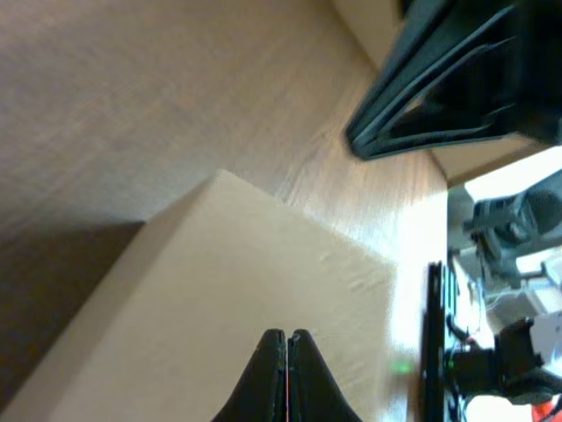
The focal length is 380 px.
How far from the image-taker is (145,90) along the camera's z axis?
0.345 m

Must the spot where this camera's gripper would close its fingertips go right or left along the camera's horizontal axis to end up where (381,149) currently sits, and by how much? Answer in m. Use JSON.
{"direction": "right", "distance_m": 0.042}

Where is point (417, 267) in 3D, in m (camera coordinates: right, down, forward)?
(0.224, 0.093, 0.614)

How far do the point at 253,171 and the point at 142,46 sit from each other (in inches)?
6.29

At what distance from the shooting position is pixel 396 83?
154 mm

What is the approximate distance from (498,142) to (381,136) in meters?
0.814

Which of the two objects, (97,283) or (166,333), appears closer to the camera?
(166,333)

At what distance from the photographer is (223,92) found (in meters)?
0.419

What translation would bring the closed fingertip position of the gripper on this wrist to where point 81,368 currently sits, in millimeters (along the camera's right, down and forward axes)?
(-79, 27, 53)

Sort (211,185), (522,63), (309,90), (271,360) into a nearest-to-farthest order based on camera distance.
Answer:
(271,360), (522,63), (211,185), (309,90)

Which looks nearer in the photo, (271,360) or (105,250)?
(271,360)

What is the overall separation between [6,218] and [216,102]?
0.230 metres

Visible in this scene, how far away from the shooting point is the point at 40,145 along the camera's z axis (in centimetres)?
26.5

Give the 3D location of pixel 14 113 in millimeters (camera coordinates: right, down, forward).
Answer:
(-180, -66, 261)

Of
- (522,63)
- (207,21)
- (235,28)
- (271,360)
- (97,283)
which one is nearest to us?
(271,360)

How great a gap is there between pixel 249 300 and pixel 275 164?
249 millimetres

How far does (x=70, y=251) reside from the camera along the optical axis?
0.254m

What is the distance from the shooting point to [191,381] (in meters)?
0.175

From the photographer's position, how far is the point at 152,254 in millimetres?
198

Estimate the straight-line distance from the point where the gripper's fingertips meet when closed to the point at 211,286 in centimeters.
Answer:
11.3

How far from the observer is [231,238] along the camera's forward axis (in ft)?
0.732

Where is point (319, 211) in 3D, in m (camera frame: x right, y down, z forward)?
(0.047, 0.001, 0.471)

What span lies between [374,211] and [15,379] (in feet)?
1.550

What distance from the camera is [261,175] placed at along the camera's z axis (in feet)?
1.371

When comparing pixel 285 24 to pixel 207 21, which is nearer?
pixel 207 21

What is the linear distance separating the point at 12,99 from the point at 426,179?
72.1cm

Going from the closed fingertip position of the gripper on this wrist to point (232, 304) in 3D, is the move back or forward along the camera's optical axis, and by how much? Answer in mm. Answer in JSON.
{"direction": "forward", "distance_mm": 111}
